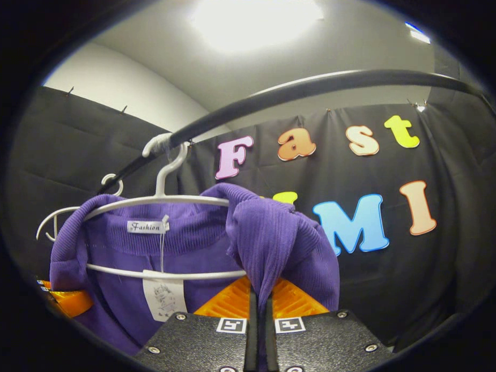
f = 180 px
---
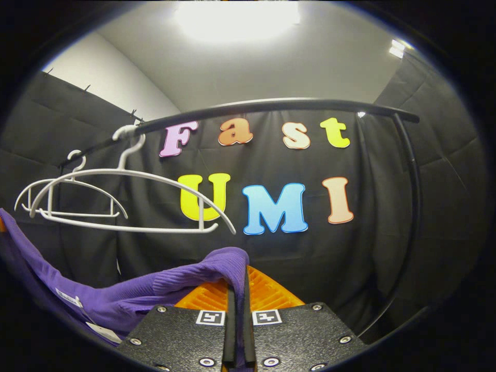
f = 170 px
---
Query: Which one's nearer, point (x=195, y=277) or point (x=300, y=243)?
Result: point (x=195, y=277)
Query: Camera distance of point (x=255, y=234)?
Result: roughly 81.6 centimeters
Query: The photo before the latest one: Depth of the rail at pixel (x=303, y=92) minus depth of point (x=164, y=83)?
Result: roughly -145.6 centimeters
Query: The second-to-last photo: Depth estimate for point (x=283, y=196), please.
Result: roughly 85.4 centimeters
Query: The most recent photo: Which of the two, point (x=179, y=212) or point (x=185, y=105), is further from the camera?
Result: point (x=185, y=105)
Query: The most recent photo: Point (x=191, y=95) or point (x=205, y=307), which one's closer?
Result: point (x=205, y=307)
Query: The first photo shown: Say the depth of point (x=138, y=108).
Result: roughly 118.8 centimeters
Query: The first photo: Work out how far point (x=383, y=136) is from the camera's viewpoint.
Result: roughly 71.2 centimeters
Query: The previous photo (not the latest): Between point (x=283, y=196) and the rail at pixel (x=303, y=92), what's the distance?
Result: roughly 77.0 centimeters
